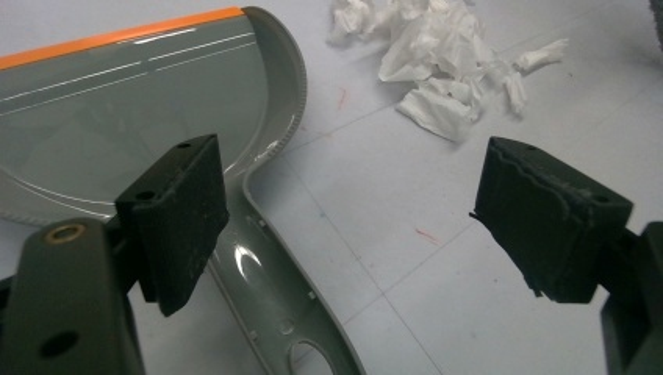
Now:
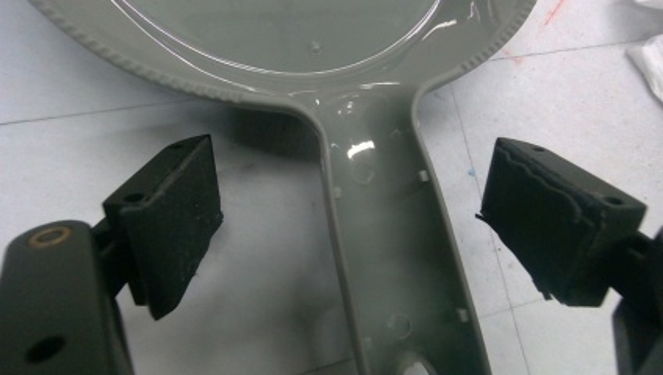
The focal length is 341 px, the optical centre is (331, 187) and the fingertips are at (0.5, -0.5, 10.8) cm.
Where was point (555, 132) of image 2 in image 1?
[370, 169]
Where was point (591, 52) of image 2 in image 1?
[374, 115]
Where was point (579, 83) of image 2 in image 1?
[373, 135]
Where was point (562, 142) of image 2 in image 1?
[376, 174]
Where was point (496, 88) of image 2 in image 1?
[321, 156]
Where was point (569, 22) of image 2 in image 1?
[354, 103]
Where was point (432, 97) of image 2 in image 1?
[278, 176]
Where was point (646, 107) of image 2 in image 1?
[421, 135]
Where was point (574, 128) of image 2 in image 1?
[381, 163]
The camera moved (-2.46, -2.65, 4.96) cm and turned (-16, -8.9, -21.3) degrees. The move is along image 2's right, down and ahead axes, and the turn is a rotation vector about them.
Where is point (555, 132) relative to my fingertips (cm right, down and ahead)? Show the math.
Same point in image 1: (370, 169)
Lens distortion: small
Without the rotation = (370, 169) rotated by (16, 8.9, 21.3) degrees = (450, 97)
Shift in x = 450 - 555 = -105 px
Pixels from centre = 450 - 331 = 119 px
Depth = (focal length × move right - pixels from centre × move ahead) / shift = (341 × (-2.46) - 119 × 4.96) / (-105) = (-838.86 - 590.24) / (-105) = -1429.1 / (-105) = 13.6 cm
Right of the camera = (x - centre x) × depth / focal length = (555 - 331) × 13.6 / 341 = 8.9 cm
Down from the camera = (y - centre y) × depth / focal length = (132 - 187) × 13.6 / 341 = -2.2 cm
From the fingertips = (right, down, depth) - fingertips = (8.9, -2.2, 13.6) - (0.5, -0.5, 10.8) = (8.4, -1.7, 2.8) cm
Would closing now pinch that exact spot? no
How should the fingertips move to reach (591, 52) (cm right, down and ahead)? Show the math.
Same point in image 1: (374, 115)
Lens distortion: small
Without the rotation = (374, 115) rotated by (16, 8.9, 21.3) degrees = (482, 39)
Shift in x = 482 - 591 = -109 px
Pixels from centre = 482 - 331 = 151 px
Depth = (focal length × move right - pixels from centre × move ahead) / shift = (341 × (-2.46) - 151 × 4.96) / (-109) = (-838.86 - 748.96) / (-109) = -1587.82 / (-109) = 14.6 cm
Right of the camera ≈ 11.3 cm
Down from the camera ≈ -5.9 cm
From the fingertips = (right, down, depth) - fingertips = (11.3, -5.9, 14.6) - (0.5, -0.5, 10.8) = (10.8, -5.4, 3.8) cm
Would closing now pinch that exact spot? no
